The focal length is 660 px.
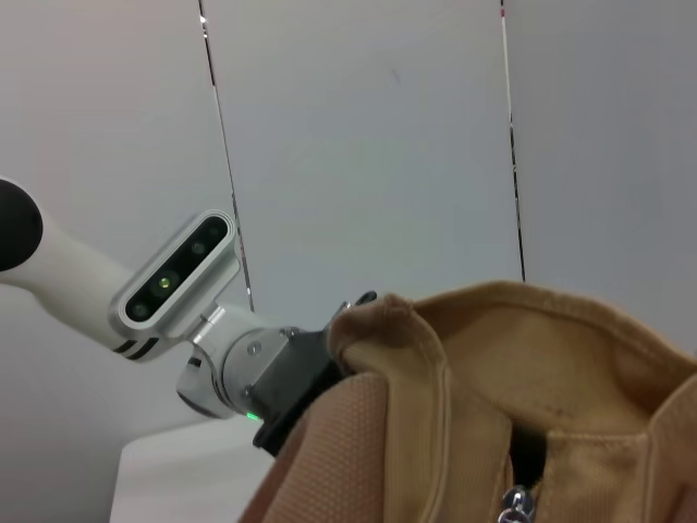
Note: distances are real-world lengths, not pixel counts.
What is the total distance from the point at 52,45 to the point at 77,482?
0.517 metres

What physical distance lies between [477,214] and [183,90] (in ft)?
1.410

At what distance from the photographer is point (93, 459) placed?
0.804m

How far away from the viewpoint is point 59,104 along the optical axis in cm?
77.7

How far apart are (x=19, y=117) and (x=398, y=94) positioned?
464 millimetres

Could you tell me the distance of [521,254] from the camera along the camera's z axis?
0.970 metres

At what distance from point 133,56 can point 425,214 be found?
423 mm

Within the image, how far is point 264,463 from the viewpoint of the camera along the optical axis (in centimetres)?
73.1

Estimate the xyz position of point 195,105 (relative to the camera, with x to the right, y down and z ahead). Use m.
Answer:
(-0.198, -0.196, 0.818)

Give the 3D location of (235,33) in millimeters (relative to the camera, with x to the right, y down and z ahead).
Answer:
(-148, -284, 819)

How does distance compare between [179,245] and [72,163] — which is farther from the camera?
[72,163]

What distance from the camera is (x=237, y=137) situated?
837 mm

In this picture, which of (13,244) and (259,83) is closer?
(13,244)

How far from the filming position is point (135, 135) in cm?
80.4

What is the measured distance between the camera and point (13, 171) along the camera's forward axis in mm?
774

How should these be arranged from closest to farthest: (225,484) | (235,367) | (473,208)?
1. (235,367)
2. (225,484)
3. (473,208)

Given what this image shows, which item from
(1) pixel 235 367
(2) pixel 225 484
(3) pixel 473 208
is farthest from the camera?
(3) pixel 473 208

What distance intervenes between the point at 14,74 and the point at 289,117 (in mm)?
318

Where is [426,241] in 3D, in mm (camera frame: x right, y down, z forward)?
(99, -32, 928)

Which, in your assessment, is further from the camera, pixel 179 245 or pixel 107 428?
pixel 107 428

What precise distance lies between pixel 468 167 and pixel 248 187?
0.309 meters

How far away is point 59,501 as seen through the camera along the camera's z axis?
802 mm

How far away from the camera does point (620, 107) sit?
2.414 ft
